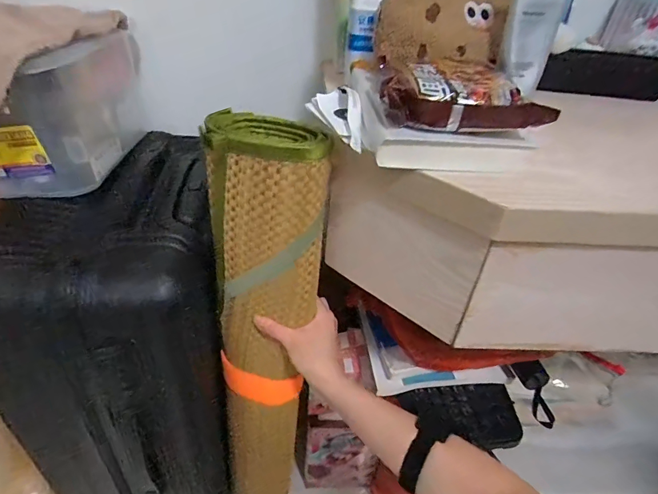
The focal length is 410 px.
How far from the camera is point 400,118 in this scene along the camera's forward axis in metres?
0.37

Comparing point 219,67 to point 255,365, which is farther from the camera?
point 219,67

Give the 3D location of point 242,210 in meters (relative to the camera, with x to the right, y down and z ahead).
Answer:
(-0.094, -0.039, 0.438)

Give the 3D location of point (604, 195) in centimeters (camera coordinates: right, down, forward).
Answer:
(51.1, -9.5, 75.8)

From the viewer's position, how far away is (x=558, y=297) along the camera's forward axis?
0.38 meters

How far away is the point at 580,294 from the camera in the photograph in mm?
370

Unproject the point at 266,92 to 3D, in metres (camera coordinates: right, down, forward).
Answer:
(-0.116, -0.284, 0.748)

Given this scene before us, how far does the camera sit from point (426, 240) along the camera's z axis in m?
0.41

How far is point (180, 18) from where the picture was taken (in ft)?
2.39

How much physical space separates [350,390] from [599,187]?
612 mm

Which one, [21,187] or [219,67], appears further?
[219,67]

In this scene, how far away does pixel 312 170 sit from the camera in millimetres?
409

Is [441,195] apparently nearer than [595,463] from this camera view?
Yes

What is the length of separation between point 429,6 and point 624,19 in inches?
15.57

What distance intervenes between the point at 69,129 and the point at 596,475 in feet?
3.63

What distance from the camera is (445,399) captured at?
587 mm

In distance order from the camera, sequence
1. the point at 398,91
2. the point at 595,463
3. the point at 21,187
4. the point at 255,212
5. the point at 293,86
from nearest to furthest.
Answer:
1. the point at 398,91
2. the point at 255,212
3. the point at 21,187
4. the point at 293,86
5. the point at 595,463

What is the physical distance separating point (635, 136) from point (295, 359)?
626 millimetres

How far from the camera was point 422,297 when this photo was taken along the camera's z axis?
0.45 metres

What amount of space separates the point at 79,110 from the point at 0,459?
0.48 metres

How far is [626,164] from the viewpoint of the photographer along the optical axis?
70.0 centimetres

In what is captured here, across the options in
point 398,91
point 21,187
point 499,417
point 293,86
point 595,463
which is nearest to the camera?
point 398,91

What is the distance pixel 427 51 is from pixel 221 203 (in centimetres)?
28.1
